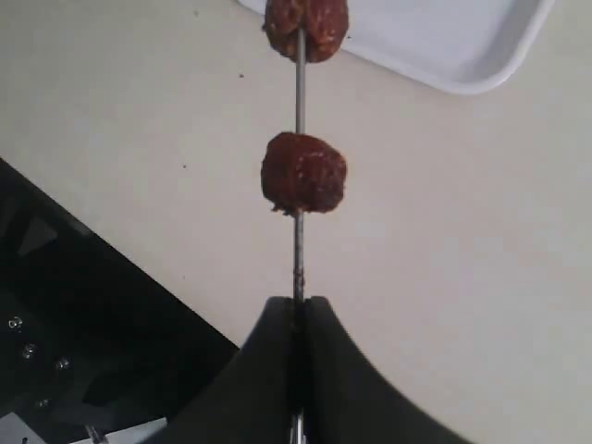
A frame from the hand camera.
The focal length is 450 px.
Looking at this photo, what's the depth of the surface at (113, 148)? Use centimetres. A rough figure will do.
~35 cm
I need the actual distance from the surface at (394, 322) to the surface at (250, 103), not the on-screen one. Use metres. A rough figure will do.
~0.18 m
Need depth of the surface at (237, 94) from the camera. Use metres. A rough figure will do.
~0.32 m
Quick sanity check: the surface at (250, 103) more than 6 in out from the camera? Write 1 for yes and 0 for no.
1
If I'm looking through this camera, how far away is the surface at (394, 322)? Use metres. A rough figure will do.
~0.30 m
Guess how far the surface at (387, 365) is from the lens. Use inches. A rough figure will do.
~12 in
